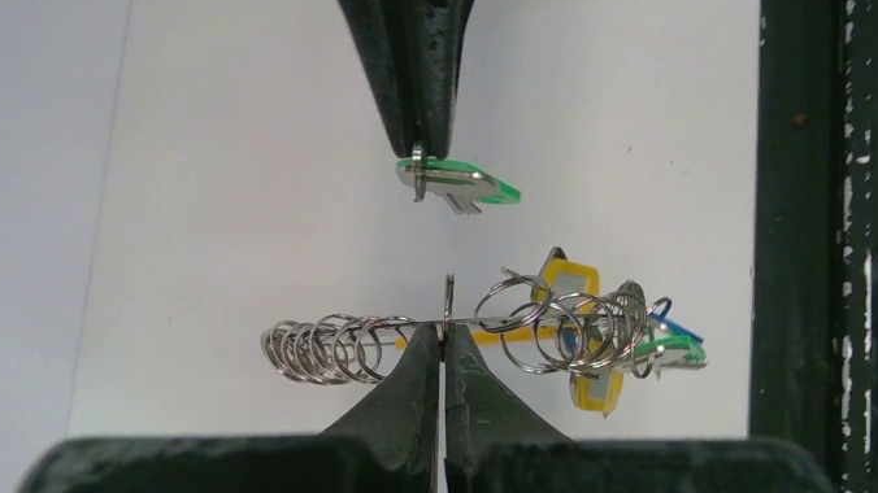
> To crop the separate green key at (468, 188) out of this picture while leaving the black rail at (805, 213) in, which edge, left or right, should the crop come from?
left
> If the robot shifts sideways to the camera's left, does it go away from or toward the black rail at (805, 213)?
away from
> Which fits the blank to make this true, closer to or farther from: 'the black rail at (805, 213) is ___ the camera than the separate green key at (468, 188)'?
farther from
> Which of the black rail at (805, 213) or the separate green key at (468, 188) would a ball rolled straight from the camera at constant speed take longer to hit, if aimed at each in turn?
the black rail
